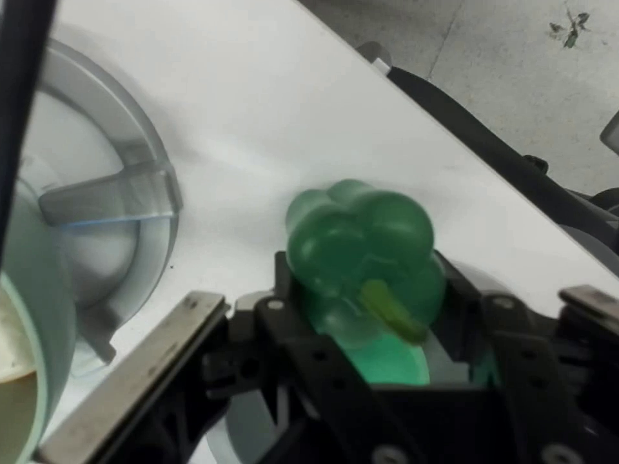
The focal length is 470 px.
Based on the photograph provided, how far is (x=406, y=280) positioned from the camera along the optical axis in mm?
141

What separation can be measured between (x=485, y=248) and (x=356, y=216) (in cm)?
7.9

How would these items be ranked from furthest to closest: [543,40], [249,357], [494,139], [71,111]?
1. [543,40]
2. [494,139]
3. [71,111]
4. [249,357]

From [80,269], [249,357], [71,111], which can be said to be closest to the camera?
[249,357]

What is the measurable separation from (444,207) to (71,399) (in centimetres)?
18.7

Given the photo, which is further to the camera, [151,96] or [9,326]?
[151,96]

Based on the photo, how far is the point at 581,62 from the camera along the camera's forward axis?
1.053 meters

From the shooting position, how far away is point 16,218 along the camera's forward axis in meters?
0.135

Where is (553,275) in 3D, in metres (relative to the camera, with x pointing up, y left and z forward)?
(-0.018, -0.100, 0.201)

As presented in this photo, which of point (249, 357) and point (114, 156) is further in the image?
point (114, 156)

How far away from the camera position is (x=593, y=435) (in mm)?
76

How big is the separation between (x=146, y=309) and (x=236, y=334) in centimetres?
9.5

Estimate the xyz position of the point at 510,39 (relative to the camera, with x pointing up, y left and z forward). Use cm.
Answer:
(40.4, -42.0, 102.5)

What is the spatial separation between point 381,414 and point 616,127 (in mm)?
440

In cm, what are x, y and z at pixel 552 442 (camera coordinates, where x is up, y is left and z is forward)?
(-3.2, -3.6, 7.4)

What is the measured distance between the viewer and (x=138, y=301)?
18.4cm

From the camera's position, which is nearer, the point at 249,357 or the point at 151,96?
the point at 249,357

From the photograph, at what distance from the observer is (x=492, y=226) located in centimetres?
19.2

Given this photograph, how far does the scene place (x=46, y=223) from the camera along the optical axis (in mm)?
160

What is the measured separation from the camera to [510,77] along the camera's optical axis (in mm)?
1052

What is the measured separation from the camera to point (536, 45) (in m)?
1.033

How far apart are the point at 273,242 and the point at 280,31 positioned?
7.8cm

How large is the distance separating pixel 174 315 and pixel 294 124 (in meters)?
0.087
